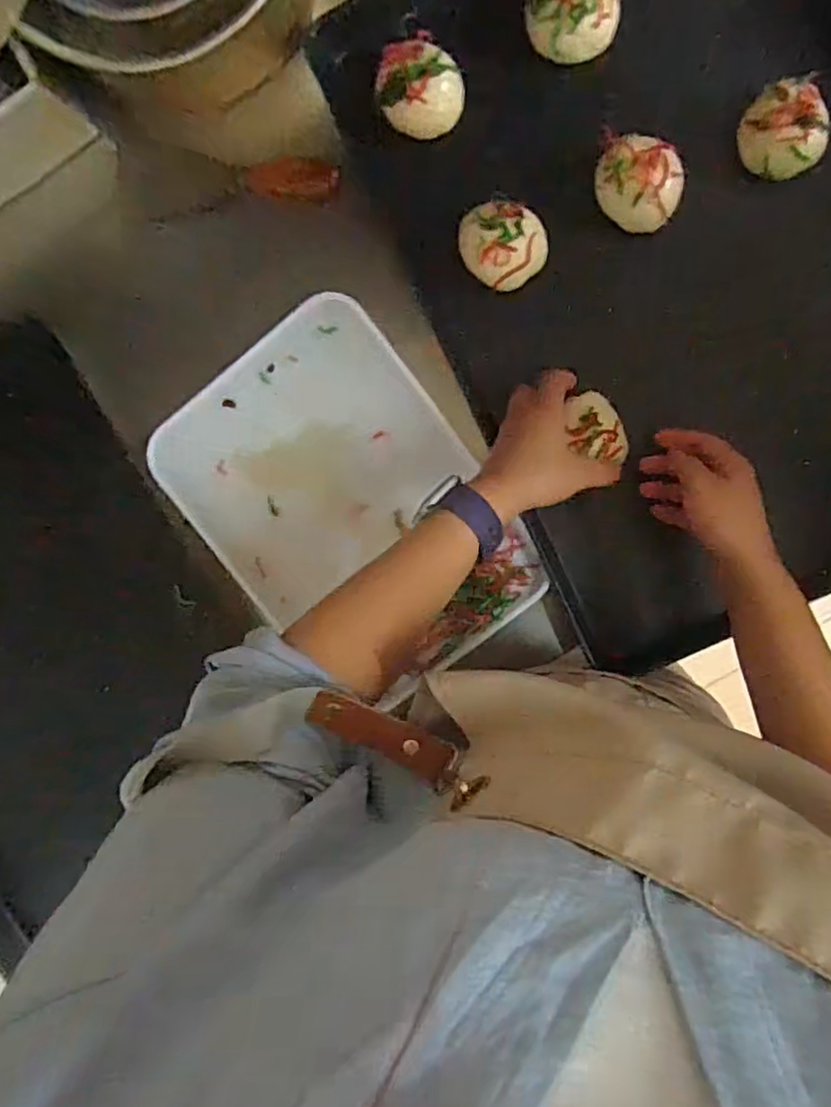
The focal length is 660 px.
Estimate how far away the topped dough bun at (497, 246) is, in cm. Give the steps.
Edges: (502, 198), (502, 293)
Real size ≈ 7.8 cm
Size in pixels = 293 − 198 = 95 px
Depth = focal length × real size / size in pixels = 660 × 7.8 / 95 = 54.2 cm
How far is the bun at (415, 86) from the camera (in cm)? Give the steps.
Edges: (419, 32), (419, 141)
Real size ≈ 8.7 cm
Size in pixels = 141 − 32 = 109 px
Depth = focal length × real size / size in pixels = 660 × 8.7 / 109 = 52.7 cm
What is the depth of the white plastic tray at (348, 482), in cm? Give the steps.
Edges: (234, 362), (460, 662)
Real size ≈ 33.5 cm
Size in pixels = √((460 − 234)² + (662 − 362)²) = 376 px
Depth = focal length × real size / size in pixels = 660 × 33.5 / 376 = 58.8 cm
